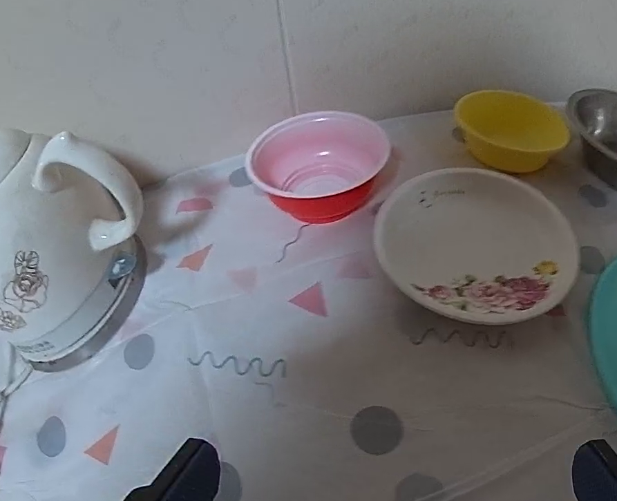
Q: Give me the range from the camera to the yellow bowl @ (510, 129). Report lengths in centimeters. Format: JSON
A: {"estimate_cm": 45.2}
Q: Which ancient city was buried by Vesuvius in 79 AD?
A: Pompeii was buried by the eruption of Mount Vesuvius in 79 AD.
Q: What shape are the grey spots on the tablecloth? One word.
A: Round
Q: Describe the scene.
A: A table covered with a patterned white cloth stands against a pale wall. On it are a white electric kettle on the left, a pink and red bowl, a floral plate, a yellow bowl, and part of a metal bowl and a teal item at the right edge. Two dark gripper tips show at the bottom.
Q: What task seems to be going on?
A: A gripper seems to be getting ready to handle the dishes on a table.
